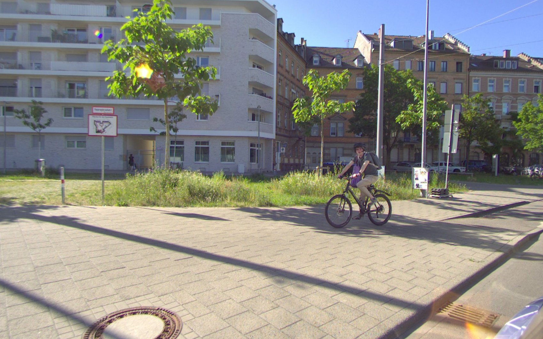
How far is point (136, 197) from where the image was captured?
349 inches

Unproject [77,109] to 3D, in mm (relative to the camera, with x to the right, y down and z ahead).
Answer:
(-20828, -6156, 33286)

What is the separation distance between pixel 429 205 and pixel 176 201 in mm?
8195

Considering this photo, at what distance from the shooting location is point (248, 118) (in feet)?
114

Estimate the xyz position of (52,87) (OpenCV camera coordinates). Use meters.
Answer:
(-22.92, -8.32, 32.47)

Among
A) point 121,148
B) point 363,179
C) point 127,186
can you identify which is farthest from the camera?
point 121,148

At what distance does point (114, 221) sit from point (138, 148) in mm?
34926

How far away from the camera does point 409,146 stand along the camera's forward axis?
51140 mm

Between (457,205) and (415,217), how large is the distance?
370 cm

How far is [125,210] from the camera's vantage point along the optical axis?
7.56 metres

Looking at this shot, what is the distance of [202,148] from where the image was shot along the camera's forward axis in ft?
127

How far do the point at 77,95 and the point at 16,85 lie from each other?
246 inches

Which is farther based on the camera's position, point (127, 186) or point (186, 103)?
point (186, 103)

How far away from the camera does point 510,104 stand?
52451 mm

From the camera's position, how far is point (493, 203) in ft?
39.9

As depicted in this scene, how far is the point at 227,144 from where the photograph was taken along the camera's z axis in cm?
3463

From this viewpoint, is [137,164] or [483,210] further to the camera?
[137,164]

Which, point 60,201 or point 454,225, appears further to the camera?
point 60,201

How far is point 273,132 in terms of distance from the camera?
3693cm

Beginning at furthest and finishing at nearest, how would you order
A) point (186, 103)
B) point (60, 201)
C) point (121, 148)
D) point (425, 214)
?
1. point (121, 148)
2. point (186, 103)
3. point (425, 214)
4. point (60, 201)

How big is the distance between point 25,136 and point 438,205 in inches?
1543

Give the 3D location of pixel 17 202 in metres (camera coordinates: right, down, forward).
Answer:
(-6.81, 0.85, 8.28)

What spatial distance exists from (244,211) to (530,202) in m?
13.1
